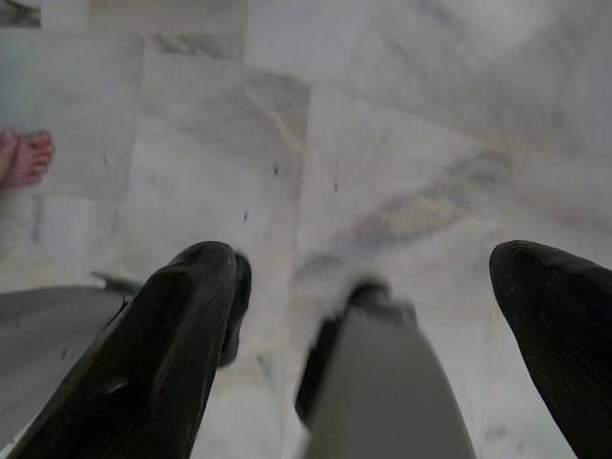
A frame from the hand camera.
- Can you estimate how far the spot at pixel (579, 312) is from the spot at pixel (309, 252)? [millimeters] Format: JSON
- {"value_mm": 599}
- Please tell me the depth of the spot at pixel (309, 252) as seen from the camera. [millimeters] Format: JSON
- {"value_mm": 665}
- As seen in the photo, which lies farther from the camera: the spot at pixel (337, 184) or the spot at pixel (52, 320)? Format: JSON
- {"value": "spot at pixel (337, 184)"}
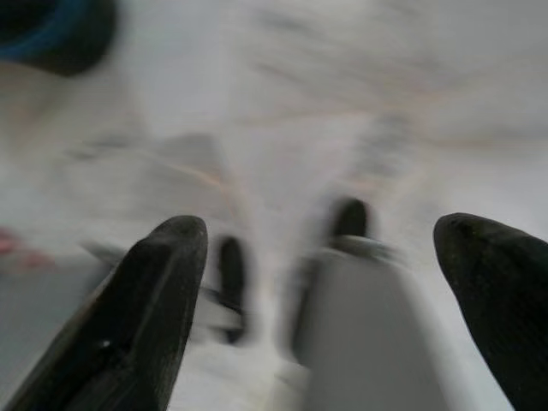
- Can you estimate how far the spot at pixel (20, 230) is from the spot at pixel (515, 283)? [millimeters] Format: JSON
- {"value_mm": 946}
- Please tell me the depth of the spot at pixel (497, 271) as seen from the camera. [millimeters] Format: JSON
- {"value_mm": 72}
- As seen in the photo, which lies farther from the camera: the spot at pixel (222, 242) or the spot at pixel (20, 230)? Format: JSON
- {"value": "spot at pixel (20, 230)"}
